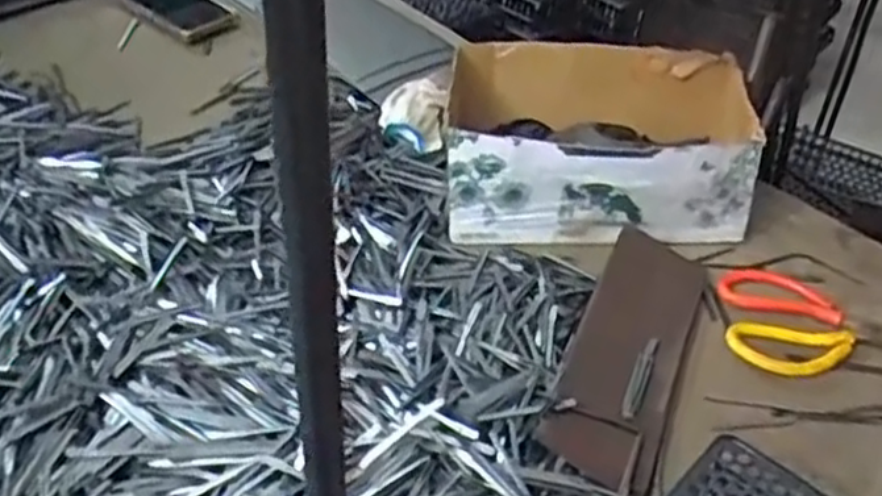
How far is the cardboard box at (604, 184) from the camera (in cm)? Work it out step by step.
Opposite edges: (446, 142), (764, 142)
True size ≈ 30.5 cm
Size in pixels = 764 − 446 = 318 px
Focal length ≈ 880 px
Depth = focal length × true size / size in pixels = 880 × 30.5 / 318 = 84.4 cm
